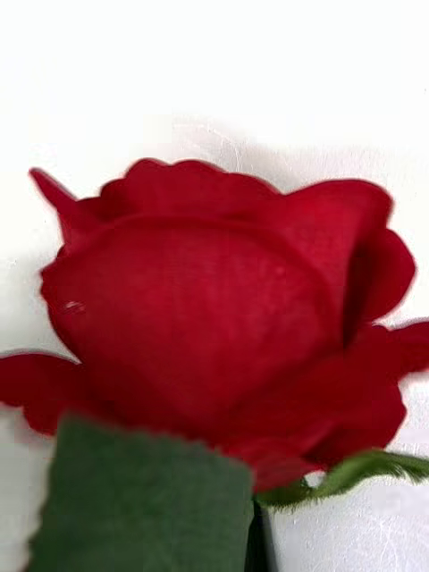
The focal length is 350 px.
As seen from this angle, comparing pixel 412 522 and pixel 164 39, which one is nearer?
pixel 412 522

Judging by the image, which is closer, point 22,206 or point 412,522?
point 412,522

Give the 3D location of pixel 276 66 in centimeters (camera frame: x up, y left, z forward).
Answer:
(7.4, -2.2, 11.6)

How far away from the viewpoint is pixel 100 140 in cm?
12.5

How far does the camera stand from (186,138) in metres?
0.119

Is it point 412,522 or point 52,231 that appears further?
point 52,231

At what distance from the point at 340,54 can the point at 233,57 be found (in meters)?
0.035

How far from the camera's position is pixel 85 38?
0.128 m

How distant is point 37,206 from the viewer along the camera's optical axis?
12.6cm

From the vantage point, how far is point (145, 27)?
12.4 centimetres

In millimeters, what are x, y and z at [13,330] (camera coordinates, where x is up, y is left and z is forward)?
(-15, 70, 125)

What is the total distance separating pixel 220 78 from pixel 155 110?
25 mm

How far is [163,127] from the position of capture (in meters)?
0.121

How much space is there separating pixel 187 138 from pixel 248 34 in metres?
0.041

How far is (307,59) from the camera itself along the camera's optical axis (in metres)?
0.114

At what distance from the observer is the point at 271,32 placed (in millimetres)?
117

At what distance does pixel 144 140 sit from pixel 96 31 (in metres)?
0.047
